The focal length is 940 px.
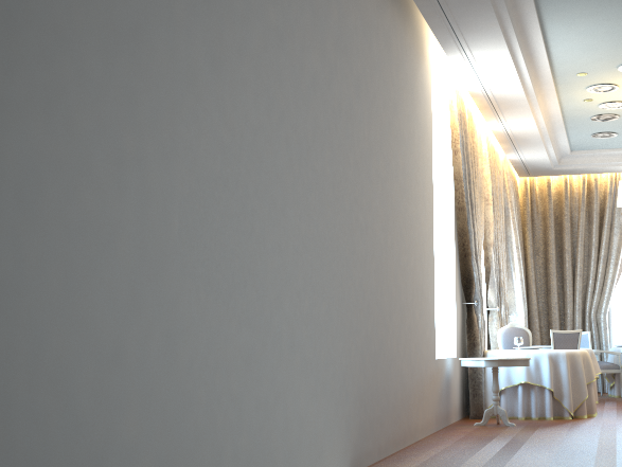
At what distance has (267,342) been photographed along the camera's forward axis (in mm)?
5322

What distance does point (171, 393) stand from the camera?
418cm

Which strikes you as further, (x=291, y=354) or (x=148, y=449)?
(x=291, y=354)

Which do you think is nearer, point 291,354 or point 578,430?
point 291,354

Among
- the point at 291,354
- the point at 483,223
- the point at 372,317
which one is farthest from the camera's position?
the point at 483,223

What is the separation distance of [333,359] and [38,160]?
11.7ft

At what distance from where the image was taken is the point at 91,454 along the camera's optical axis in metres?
3.56

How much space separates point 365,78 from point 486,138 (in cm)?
674

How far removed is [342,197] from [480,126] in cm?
738

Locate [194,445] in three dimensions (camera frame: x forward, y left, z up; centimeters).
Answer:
(439, 53, -98)

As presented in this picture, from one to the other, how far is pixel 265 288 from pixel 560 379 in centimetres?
708

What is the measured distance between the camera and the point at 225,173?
15.9 feet

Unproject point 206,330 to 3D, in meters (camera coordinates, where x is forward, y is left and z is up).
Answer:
(4.55, 0.50, -0.47)

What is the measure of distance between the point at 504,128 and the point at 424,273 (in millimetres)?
4759

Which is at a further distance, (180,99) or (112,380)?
(180,99)

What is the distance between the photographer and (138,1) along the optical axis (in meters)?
4.02

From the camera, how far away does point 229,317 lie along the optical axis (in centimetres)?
482

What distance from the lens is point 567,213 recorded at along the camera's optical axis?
17357mm

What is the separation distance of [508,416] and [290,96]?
689cm

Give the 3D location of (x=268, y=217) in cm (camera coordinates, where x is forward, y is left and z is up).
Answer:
(540, 24, 9)

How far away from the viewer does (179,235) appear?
431cm

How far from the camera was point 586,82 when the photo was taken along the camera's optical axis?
39.6 feet

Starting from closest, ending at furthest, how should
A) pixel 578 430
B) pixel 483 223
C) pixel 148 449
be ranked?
pixel 148 449 < pixel 578 430 < pixel 483 223
